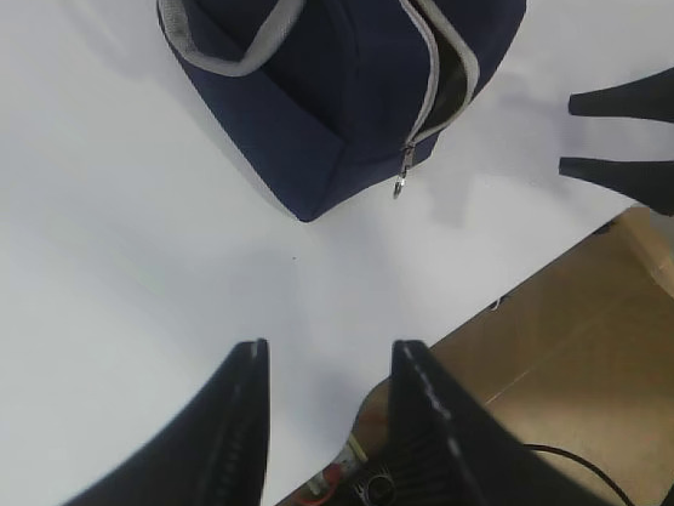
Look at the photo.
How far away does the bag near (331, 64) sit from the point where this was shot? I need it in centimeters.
35.3 cm
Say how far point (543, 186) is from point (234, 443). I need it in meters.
0.524 m
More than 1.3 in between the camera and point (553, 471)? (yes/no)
Yes
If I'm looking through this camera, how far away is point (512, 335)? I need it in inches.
52.2 in
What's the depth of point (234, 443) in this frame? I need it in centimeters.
8.1 cm
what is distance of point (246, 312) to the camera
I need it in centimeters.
46.7 cm
